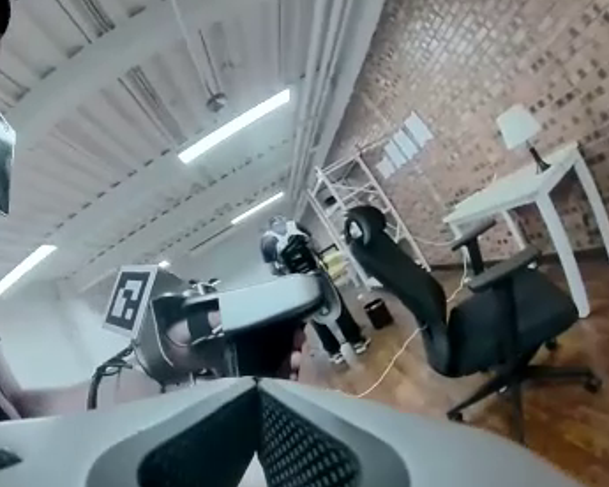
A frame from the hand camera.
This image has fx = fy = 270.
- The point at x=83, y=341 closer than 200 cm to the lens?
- No.
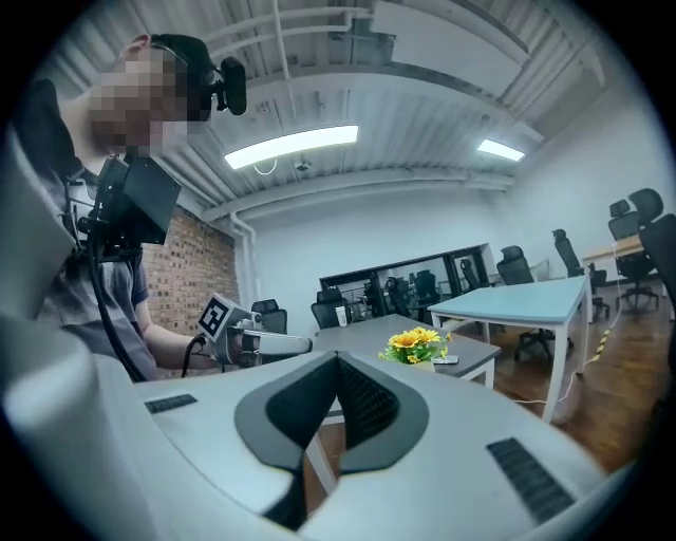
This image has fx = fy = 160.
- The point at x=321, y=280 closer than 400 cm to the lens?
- Yes.
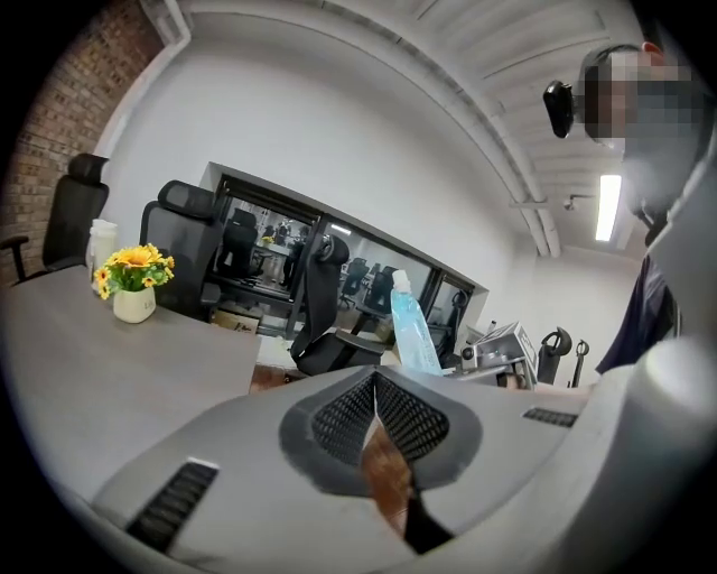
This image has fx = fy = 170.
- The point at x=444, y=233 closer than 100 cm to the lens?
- No.
